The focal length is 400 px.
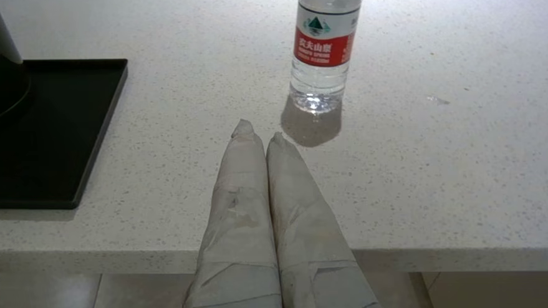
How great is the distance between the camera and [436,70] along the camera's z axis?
1.801 feet

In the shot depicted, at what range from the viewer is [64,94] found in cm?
46.5

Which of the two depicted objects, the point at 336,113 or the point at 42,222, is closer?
the point at 42,222

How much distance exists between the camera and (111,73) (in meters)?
0.502

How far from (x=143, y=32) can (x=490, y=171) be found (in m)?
0.488

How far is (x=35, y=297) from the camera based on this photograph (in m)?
1.095

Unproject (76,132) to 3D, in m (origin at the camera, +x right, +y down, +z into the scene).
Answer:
(-0.213, -0.024, 0.417)

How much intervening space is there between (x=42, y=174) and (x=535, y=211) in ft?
1.515

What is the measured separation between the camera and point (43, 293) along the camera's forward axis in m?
1.106

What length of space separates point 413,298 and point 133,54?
3.380 ft

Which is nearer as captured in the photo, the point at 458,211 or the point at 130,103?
the point at 458,211

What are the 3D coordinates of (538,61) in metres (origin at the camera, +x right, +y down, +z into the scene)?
(0.348, -0.121, 0.577)

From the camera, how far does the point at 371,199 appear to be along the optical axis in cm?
38.0

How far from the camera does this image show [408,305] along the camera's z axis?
1164 mm

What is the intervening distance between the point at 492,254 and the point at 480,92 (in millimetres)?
233

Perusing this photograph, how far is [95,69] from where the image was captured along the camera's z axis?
50.8cm

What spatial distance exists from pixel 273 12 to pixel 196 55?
0.172 metres

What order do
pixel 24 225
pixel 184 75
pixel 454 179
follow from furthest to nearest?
1. pixel 184 75
2. pixel 454 179
3. pixel 24 225

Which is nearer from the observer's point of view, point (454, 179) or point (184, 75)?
point (454, 179)

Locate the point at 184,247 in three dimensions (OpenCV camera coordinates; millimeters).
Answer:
(-74, 78, 327)

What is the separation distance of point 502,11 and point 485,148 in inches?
13.99

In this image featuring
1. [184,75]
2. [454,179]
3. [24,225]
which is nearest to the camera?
[24,225]

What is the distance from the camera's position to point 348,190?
1.269ft
